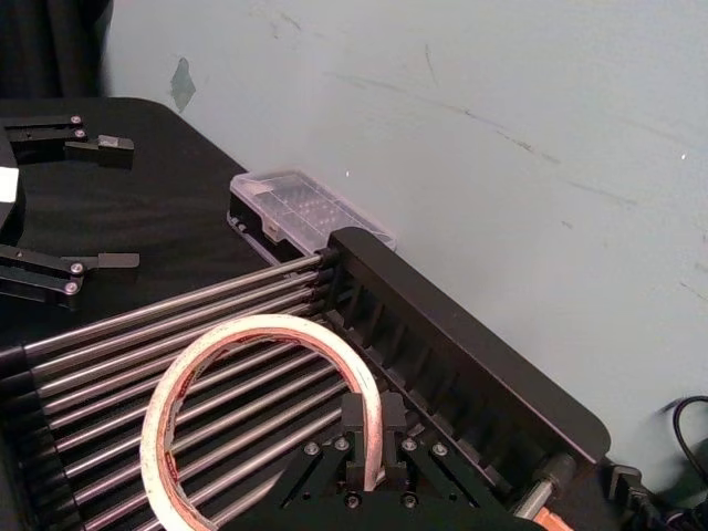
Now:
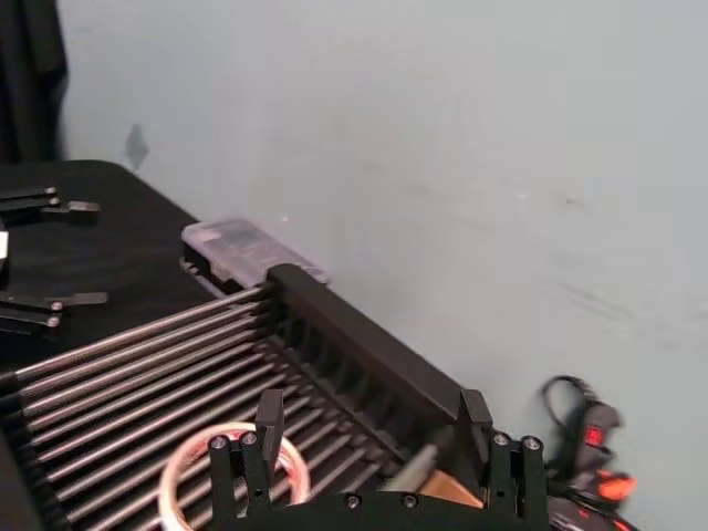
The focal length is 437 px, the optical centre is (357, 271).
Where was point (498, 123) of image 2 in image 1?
[665, 52]
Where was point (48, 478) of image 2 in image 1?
[66, 473]
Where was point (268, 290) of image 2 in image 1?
[330, 258]
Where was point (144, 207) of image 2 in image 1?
[188, 152]
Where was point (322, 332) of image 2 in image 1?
[397, 315]
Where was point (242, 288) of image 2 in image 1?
[299, 252]
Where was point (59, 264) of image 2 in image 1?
[94, 212]
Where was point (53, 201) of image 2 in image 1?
[79, 134]
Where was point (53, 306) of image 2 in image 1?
[73, 269]
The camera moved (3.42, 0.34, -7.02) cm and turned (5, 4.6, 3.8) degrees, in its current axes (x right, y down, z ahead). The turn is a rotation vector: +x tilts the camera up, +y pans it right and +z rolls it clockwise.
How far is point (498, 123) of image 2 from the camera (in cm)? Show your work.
In image 1: (665, 52)
Lens distortion: small
Without the rotation = (665, 52) rotated by (-5, -4.6, -3.8) degrees = (592, 90)
Parallax in x = 592 - 498 = 94 px
Pixels from centre = 592 - 357 = 235 px
Depth = (focal length * move right - pixels from centre * move ahead) / parallax = (437 * 3.42 - 235 * (-7.02)) / 94 = (1494.54 - (-1649.7)) / 94 = 3144.24 / 94 = 33.4 cm
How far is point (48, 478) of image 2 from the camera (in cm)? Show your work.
In image 1: (66, 473)
Lens distortion: small
Without the rotation = (66, 473) rotated by (-5, -4.6, -3.8) degrees = (13, 558)
Parallax in y = 558 - 478 = 80 px
Pixels from centre = 558 - 271 = 287 px
Depth = (focal length * move down - pixels from centre * move ahead) / parallax = (437 * 0.34 - 287 * (-7.02)) / 80 = (148.58 - (-2014.74)) / 80 = 2163.32 / 80 = 27.0 cm
